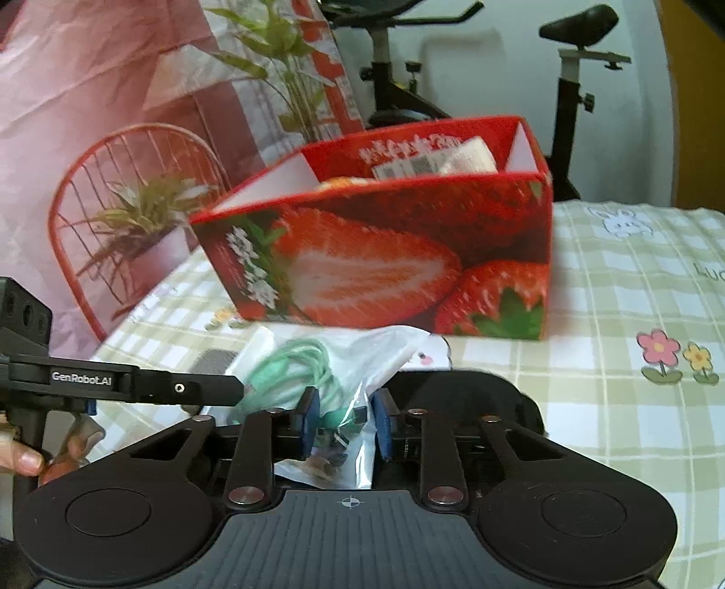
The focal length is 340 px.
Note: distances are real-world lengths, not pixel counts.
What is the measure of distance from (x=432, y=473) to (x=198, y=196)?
732mm

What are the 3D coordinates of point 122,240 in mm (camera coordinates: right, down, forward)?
(-436, -147, 539)

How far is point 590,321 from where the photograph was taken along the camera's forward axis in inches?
8.59

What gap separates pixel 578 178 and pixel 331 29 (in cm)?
98.3

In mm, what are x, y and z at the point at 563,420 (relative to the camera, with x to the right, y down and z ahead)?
(133, 65, 171)

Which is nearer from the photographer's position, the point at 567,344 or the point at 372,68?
the point at 567,344

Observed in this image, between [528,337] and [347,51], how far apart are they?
3.956ft

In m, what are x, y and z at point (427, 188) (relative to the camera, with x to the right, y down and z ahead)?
(0.047, -0.075, 0.185)

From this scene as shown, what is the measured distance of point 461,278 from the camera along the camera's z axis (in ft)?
0.716

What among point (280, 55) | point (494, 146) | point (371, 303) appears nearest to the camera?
point (371, 303)

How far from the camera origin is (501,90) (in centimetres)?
90.1

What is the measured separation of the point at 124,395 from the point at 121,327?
0.431 meters

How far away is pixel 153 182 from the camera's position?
21.96 inches

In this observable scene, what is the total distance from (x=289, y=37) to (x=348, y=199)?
0.822 metres

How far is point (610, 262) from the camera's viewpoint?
0.840 ft

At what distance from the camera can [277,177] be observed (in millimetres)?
397

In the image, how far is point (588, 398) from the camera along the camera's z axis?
0.174 metres

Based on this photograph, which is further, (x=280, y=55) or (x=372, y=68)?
(x=372, y=68)

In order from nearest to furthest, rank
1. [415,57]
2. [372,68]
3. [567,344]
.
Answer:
1. [567,344]
2. [372,68]
3. [415,57]

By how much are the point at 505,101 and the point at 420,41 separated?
1.293ft

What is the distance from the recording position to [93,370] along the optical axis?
12.9 cm

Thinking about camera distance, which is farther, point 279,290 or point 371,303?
point 279,290

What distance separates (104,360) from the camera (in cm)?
42.4
